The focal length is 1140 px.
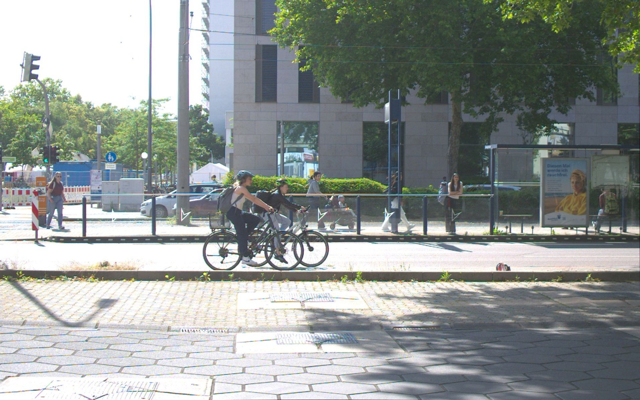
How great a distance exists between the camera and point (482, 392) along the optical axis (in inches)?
334

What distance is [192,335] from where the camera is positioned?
38.7 ft

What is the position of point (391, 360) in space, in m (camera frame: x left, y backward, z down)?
(-0.65, -10.06, 1.44)

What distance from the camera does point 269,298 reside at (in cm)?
1420

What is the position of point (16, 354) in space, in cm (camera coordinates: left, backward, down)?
(262, -994, 137)

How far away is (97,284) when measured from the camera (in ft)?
50.6

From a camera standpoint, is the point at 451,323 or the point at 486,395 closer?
the point at 486,395

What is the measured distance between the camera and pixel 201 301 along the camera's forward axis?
1406cm

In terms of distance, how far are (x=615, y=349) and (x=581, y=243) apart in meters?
19.4

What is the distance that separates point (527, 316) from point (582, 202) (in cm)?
1837

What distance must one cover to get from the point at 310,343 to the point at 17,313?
3646 mm

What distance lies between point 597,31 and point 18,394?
4731cm

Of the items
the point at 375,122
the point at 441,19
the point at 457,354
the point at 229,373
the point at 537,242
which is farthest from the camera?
the point at 375,122

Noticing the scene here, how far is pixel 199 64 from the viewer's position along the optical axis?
36325mm

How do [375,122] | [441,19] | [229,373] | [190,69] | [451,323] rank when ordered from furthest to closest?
1. [375,122]
2. [441,19]
3. [190,69]
4. [451,323]
5. [229,373]

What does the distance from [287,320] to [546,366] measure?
368 centimetres

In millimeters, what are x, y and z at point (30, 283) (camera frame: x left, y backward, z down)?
(3886, -15429, 1174)

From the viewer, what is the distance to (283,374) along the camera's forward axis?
9.19 m

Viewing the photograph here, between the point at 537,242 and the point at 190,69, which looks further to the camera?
the point at 190,69

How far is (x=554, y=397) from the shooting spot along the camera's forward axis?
8.35 meters

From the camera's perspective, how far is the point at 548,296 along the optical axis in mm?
14826

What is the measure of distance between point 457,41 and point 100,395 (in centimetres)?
4436

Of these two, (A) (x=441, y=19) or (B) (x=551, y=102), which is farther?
(B) (x=551, y=102)
